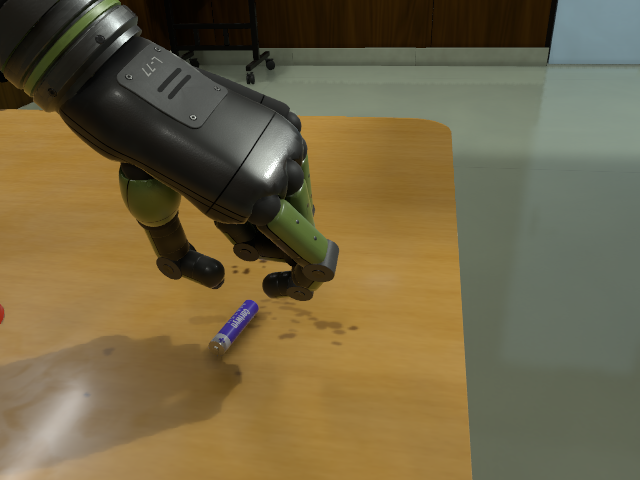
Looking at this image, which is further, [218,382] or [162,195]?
[218,382]

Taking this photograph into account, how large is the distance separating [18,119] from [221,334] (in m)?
0.594

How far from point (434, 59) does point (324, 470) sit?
310.4 centimetres

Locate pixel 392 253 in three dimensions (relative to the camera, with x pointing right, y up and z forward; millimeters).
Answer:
(53, -10, 414)

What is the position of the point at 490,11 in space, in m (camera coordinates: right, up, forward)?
(0.885, 1.187, 2.940)

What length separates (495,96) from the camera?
8.295ft

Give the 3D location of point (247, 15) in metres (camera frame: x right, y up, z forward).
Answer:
(-0.405, 1.253, 3.159)

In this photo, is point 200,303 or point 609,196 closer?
point 200,303

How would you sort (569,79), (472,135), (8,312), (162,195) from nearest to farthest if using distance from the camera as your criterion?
(162,195), (8,312), (472,135), (569,79)

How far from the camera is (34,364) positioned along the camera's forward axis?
0.319 meters

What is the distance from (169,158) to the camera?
0.238m

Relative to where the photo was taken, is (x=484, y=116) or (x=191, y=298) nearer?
(x=191, y=298)

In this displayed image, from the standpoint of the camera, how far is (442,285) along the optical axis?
0.376 m

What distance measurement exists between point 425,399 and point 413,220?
20.0 centimetres

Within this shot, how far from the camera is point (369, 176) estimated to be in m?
0.543

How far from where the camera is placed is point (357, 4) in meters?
3.033

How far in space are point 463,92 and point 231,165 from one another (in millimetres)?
2550

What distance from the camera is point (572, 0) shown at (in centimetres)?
284.5

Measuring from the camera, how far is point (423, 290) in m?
0.371

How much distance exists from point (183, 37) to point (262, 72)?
56.6 cm

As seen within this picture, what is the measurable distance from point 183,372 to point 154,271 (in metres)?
0.115

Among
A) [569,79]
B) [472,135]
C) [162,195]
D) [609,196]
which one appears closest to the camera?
[162,195]

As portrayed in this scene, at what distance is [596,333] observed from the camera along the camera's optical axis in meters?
1.065
